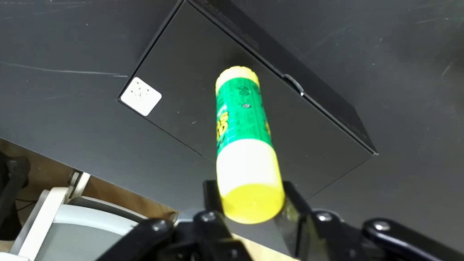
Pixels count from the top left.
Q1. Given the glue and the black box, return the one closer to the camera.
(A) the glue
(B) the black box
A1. (A)

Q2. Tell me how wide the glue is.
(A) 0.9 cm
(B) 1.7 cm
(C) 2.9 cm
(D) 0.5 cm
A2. (C)

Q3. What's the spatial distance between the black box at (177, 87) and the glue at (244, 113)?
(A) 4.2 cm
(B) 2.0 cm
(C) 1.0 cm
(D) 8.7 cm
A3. (D)

